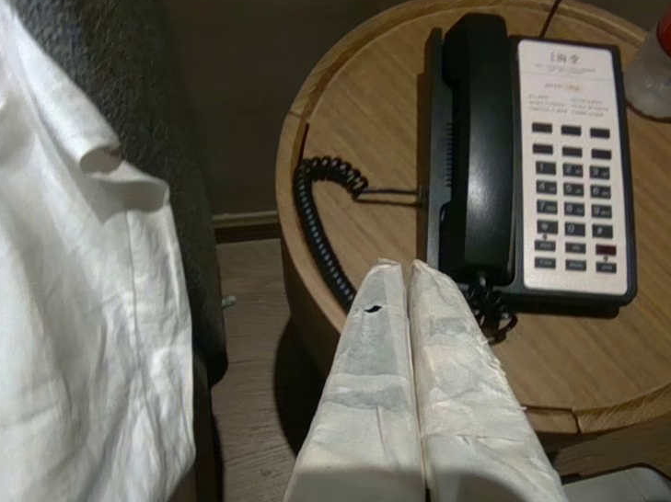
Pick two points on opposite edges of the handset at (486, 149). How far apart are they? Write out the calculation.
Physical span: about 4.1 cm
Opposite edges: (453, 149), (513, 149)
Span in pixels = 513 - 453 = 60 px
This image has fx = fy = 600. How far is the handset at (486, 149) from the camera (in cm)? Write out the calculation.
Distance = focal length * physical span / span in pixels = 600 * 4.1 / 60 = 41.0 cm
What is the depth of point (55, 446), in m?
0.338
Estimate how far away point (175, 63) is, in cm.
67.4
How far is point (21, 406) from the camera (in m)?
0.329
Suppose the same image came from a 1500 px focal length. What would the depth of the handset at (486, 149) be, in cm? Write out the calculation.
Distance = focal length * physical span / span in pixels = 1500 * 4.1 / 60 = 102.5 cm
